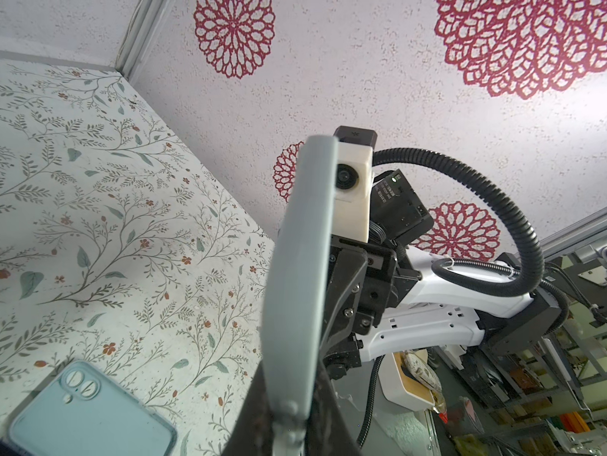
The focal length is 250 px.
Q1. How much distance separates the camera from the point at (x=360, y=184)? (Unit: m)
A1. That's 0.175m.

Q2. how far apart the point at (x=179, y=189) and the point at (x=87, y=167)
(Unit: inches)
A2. Close to 6.5in.

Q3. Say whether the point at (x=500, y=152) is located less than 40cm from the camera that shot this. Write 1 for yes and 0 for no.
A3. 0

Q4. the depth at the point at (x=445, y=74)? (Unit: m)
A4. Maybe 0.557m.

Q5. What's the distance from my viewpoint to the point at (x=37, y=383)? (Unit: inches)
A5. 9.6in.

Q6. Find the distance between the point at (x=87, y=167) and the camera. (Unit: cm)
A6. 41.4cm or so.

